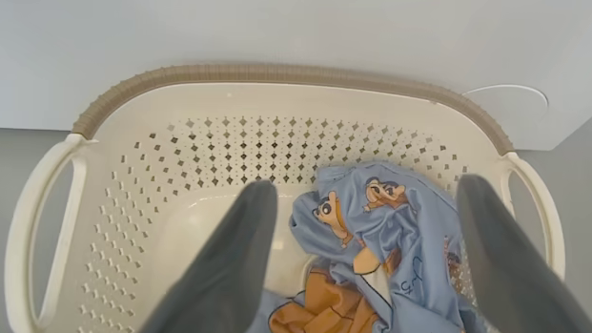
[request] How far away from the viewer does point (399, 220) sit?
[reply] 35.3 cm
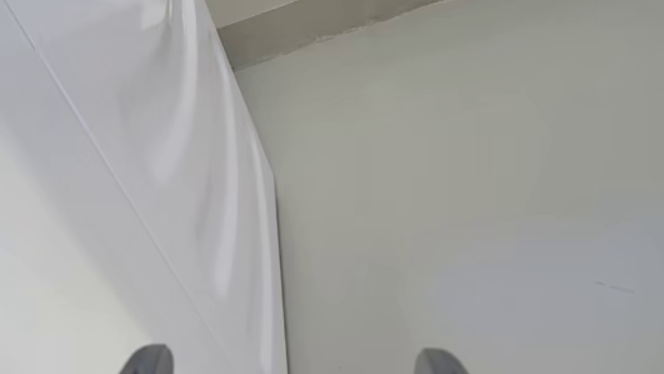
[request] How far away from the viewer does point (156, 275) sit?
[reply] 27.3 cm
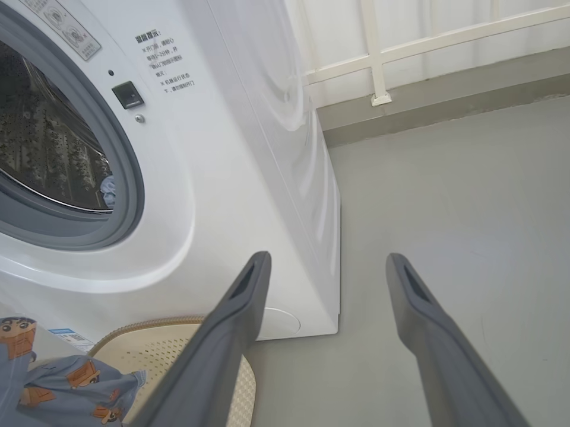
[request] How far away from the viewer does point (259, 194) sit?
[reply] 29.8 cm
